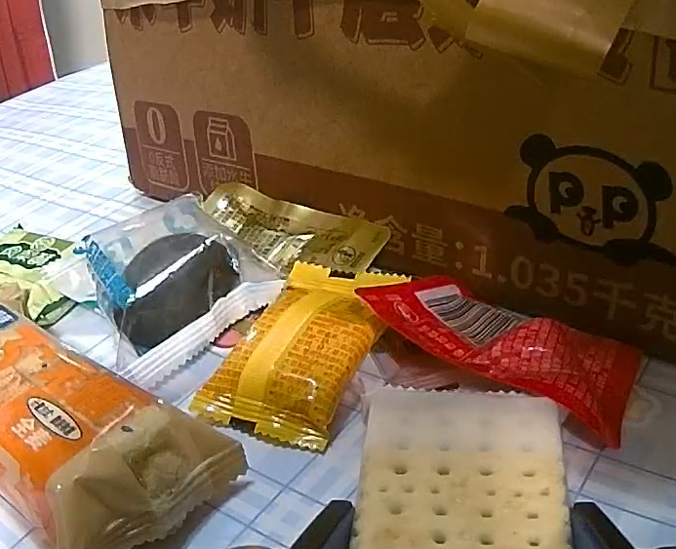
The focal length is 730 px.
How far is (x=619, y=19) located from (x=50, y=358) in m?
0.170

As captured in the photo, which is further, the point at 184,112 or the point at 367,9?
the point at 184,112

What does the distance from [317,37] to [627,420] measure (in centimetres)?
15.9

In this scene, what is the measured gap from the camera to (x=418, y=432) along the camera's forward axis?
15.2 cm

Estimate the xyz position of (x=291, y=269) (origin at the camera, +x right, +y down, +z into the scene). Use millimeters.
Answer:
(-17, -2, 256)

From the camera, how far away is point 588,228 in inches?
8.15

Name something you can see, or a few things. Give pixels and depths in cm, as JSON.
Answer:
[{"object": "taped cardboard box", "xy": [465, 112], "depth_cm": 21.8}]

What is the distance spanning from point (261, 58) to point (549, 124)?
0.371 ft

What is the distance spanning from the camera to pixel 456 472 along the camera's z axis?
0.142m

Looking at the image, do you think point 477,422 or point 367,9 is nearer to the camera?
point 477,422

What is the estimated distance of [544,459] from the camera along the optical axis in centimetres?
14.3

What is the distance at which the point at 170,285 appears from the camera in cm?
23.3

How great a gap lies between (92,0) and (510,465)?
122.0 centimetres

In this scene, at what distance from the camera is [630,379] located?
0.197 meters

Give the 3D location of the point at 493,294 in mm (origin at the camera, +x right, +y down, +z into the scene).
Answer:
(52, 6, 241)

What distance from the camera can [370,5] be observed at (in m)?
0.221

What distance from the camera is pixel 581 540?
11.4 centimetres

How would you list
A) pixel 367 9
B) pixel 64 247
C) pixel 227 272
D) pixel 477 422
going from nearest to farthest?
pixel 477 422, pixel 367 9, pixel 227 272, pixel 64 247
